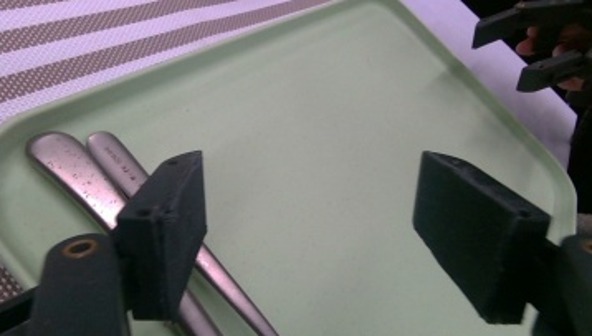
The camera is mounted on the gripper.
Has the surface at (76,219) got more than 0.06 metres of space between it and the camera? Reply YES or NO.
YES
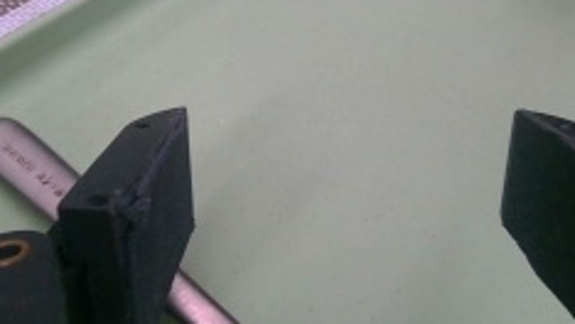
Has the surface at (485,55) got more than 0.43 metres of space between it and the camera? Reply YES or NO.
NO
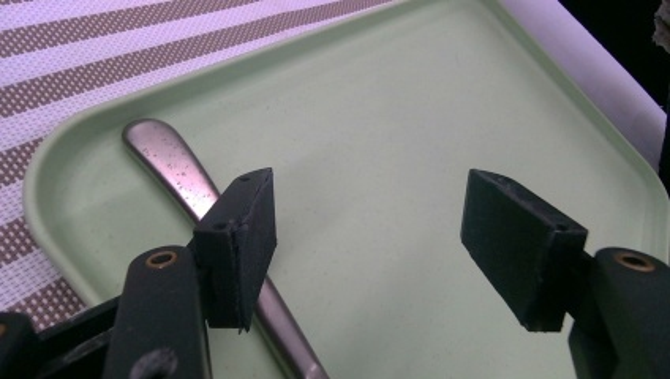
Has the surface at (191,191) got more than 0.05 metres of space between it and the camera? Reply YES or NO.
YES
